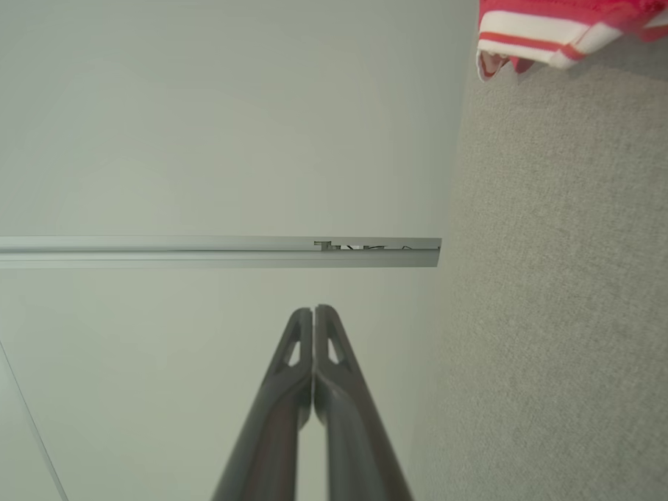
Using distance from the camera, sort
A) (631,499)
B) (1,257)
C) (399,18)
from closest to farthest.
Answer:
(631,499) < (399,18) < (1,257)

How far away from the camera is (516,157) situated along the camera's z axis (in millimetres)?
262

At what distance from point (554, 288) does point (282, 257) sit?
607mm

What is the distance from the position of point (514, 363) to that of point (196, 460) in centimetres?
101.6

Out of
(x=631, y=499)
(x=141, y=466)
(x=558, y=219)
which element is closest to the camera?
(x=631, y=499)

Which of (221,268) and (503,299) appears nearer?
(503,299)

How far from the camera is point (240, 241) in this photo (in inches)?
29.61

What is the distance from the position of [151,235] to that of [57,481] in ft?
2.905

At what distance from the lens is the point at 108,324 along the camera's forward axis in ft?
2.643

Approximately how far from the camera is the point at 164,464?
95.2 centimetres

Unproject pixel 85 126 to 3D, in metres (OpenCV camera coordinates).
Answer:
(-0.472, -0.237, 0.666)

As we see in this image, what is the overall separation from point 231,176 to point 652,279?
665mm

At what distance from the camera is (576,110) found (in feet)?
0.668

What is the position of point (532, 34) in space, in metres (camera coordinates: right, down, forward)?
(0.083, -0.091, 0.164)

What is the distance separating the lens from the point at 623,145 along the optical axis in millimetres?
172

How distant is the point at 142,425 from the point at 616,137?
3.646 ft

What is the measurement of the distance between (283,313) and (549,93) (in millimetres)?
658

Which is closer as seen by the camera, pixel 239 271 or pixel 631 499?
pixel 631 499

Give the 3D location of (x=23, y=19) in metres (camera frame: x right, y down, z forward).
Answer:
(-0.544, -0.407, 0.605)

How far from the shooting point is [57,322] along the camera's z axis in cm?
79.9

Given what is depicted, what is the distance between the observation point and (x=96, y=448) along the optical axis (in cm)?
93.0

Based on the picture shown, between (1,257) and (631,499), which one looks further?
(1,257)

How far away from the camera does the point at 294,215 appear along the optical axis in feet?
2.418
